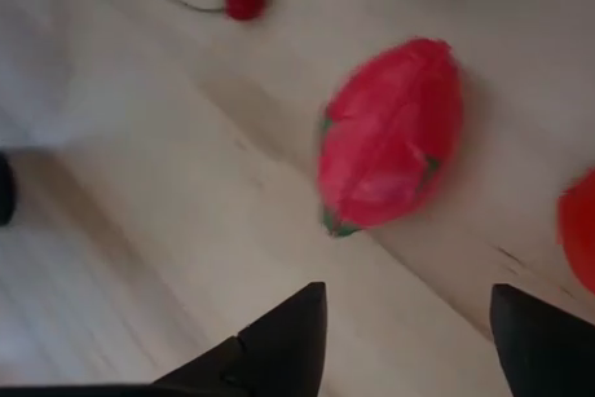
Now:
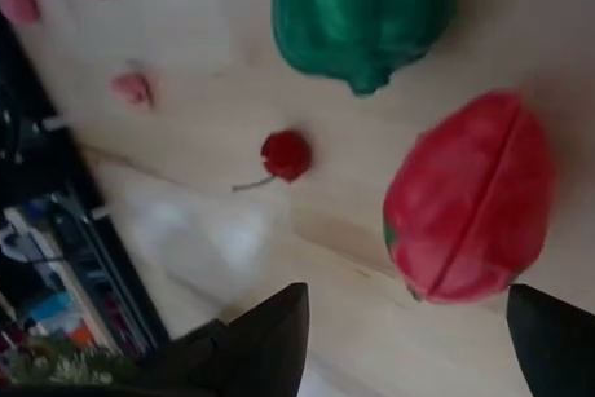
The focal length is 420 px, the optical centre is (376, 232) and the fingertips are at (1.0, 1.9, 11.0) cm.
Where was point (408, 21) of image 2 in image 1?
out of view
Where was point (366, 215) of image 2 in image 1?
[285, 90]
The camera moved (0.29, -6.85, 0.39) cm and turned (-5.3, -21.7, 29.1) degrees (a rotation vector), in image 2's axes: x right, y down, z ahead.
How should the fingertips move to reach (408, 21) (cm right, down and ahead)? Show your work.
Same point in image 1: out of view, so can't triangulate
Depth: about 10.4 cm
Right of the camera = (x - centre x) * depth / focal length = (408 - 376) * 10.4 / 420 = 0.8 cm
Down from the camera = (y - centre y) * depth / focal length = (21 - 232) * 10.4 / 420 = -5.2 cm
From the fingertips = (right, down, depth) - fingertips = (0.8, -5.2, 10.4) - (1.0, 1.9, 11.0) = (-0.2, -7.1, -0.6) cm
Between the fingers? no
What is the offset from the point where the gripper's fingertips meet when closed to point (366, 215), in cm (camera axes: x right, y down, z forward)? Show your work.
Same point in image 1: (285, 90)
Lens distortion: small
Without the rotation = (285, 90) rotated by (5.3, 21.7, -29.1) degrees = (372, 76)
Disparity in y = 76 - 215 = -139 px
Pixels from centre = 76 - 232 = -156 px
Depth = (focal length * move down - pixels from centre * move ahead) / disparity = (420 * (-6.85) - (-156) * 0.39) / (-139) = (-2877 - (-60.84)) / (-139) = -2816.16 / (-139) = 20.3 cm
Right of the camera = (x - centre x) * depth / focal length = (366 - 376) * 20.3 / 420 = -0.5 cm
Down from the camera = (y - centre y) * depth / focal length = (215 - 232) * 20.3 / 420 = -0.8 cm
From the fingertips = (right, down, depth) - fingertips = (-0.5, -0.8, 20.3) - (1.0, 1.9, 11.0) = (-1.5, -2.7, 9.3) cm
Between the fingers? no
